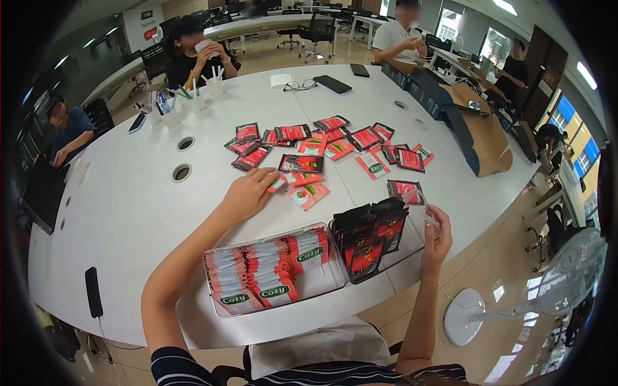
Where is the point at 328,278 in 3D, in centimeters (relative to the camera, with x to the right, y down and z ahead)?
(2.9, 15.6, 33.3)

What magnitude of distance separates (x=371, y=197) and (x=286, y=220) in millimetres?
195

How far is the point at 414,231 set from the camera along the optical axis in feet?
1.271

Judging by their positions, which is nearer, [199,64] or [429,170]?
[429,170]

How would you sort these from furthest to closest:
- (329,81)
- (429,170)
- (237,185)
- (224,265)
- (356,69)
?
(356,69) → (329,81) → (429,170) → (237,185) → (224,265)

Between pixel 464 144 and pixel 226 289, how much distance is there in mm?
792

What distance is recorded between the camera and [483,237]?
1101mm

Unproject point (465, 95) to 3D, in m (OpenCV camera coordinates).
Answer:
(0.781, -0.494, 0.693)

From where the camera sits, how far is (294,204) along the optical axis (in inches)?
16.22

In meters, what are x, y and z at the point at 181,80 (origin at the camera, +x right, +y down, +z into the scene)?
(-0.805, -0.680, 0.864)

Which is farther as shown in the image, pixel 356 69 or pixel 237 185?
pixel 356 69

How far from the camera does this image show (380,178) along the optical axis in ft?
1.520

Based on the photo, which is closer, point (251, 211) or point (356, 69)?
point (251, 211)

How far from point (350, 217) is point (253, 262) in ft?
0.533

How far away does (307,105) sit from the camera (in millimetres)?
619

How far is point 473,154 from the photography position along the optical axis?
1.632ft

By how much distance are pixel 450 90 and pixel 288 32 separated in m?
3.820

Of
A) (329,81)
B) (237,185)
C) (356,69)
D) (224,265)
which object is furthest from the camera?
(356,69)

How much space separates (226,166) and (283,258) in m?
0.295

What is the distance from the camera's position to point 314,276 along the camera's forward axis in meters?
0.334

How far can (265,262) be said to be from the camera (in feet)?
0.902

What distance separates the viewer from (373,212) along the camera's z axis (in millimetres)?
308

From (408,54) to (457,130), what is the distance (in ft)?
3.372
